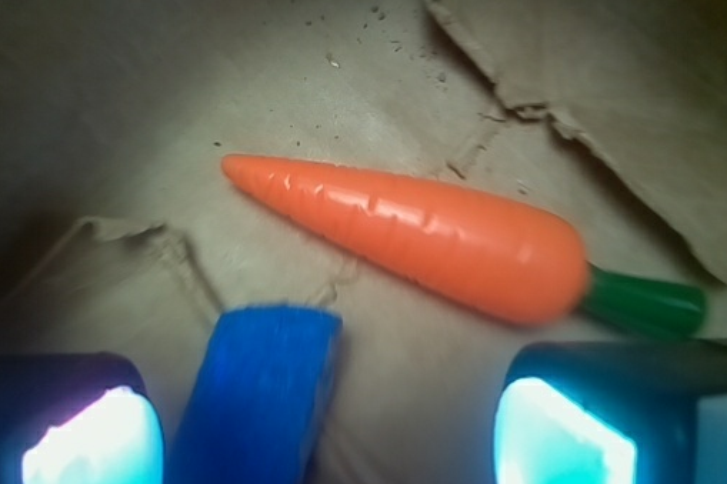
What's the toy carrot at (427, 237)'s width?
about 27 mm

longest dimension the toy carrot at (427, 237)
about 122 mm

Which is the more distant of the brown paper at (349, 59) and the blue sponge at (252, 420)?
the brown paper

